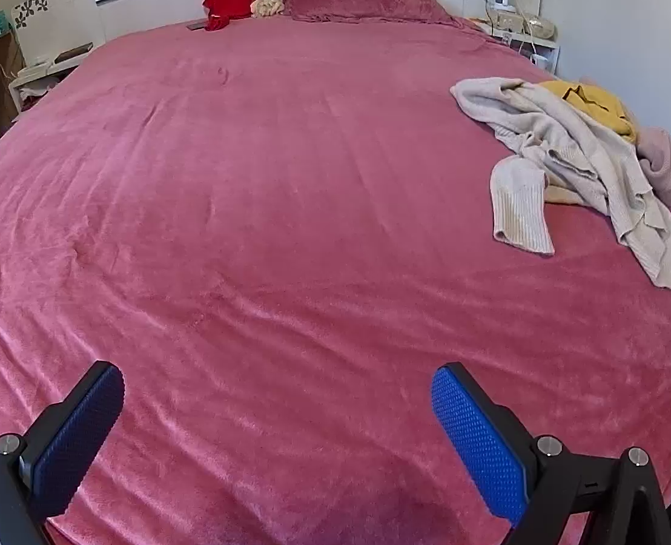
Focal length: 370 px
How much is the distance from the beige knit sweater at (579,158) to point (300,267)? Report lengths in mm. 460 millimeters
Guess how far the pink bed at (221,218) is from the lens. Report lengths in mm. 411 millimeters
distance from the pink bed at (221,218) to the nightstand at (524,31)? Report lengths in mm. 1951 millimeters
The beige knit sweater at (579,158) and point (532,341): which is further from the camera? the beige knit sweater at (579,158)
camera to point (211,314) longer than camera to the nightstand at (524,31)? Yes or no? no
Point (43,454) is how far from the camera? Report lengths in mm. 55 millimeters
the depth at point (300,267)? Report lengths in mm. 369 millimeters
